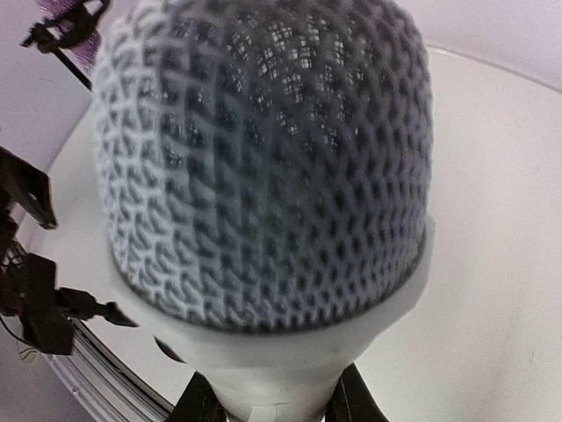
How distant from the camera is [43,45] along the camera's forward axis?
22.4cm

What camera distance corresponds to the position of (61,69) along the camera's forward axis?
565 millimetres

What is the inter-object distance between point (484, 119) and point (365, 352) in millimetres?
382

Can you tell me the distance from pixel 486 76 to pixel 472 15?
112 mm

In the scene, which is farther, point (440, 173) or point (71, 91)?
point (71, 91)

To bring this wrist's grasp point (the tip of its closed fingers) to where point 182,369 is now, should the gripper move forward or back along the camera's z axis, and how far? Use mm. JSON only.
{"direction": "forward", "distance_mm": 260}

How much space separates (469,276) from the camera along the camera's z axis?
0.307 metres

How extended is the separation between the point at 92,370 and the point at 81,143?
1.691 feet

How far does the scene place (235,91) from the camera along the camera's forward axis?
1.45 inches

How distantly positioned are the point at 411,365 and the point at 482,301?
0.115 metres

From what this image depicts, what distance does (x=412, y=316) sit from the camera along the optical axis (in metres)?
0.310

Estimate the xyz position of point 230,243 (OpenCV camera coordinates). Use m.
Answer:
(-0.006, 0.005, 0.042)

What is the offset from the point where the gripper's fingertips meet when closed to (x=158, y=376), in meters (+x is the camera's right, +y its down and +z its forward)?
(-0.162, 0.178, 0.264)

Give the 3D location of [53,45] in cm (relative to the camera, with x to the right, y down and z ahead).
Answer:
(-23.5, -17.6, 22.6)

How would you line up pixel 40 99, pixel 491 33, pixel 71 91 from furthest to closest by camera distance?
1. pixel 71 91
2. pixel 40 99
3. pixel 491 33

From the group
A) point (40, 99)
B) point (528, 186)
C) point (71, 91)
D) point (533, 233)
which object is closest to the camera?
point (533, 233)

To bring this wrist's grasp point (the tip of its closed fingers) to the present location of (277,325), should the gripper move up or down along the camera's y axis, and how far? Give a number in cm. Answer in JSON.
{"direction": "up", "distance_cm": 3.3}

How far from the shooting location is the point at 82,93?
0.645 meters

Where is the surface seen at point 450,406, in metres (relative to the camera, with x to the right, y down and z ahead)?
(0.201, 0.223, 0.254)

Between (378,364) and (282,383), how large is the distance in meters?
0.309

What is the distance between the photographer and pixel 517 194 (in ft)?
1.054

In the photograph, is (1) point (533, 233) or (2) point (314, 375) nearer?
(2) point (314, 375)

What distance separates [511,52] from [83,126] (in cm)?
96.4

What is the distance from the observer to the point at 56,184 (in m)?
0.590

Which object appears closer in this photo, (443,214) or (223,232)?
(223,232)

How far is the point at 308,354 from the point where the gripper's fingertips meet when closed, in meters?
0.053

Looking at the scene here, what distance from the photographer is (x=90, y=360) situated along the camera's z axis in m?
0.384
